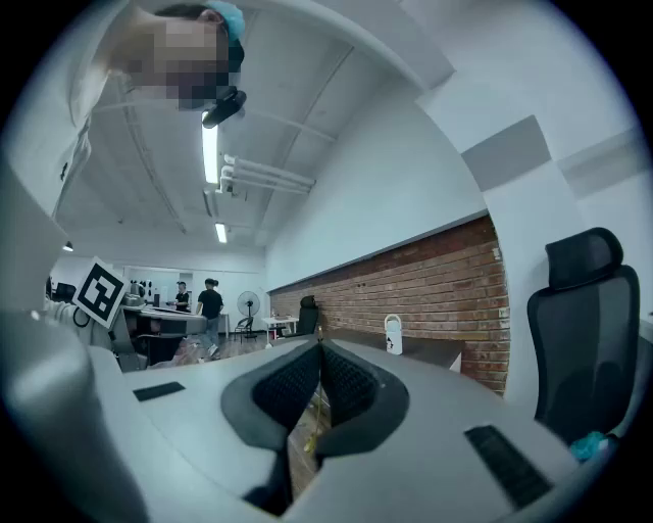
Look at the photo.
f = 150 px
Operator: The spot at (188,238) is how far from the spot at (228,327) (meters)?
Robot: roughly 3.30m
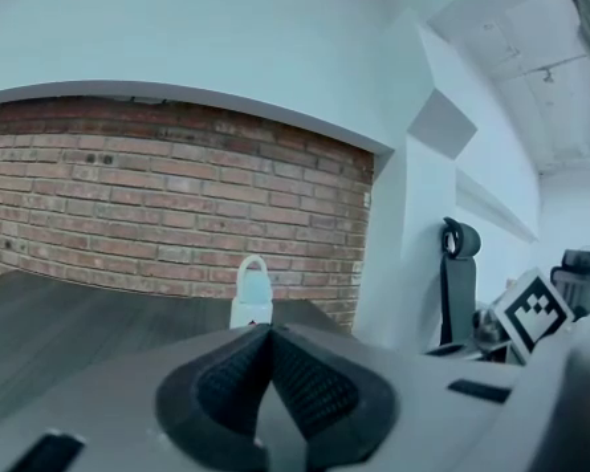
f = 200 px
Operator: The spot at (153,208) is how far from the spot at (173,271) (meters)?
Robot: roughly 0.22m
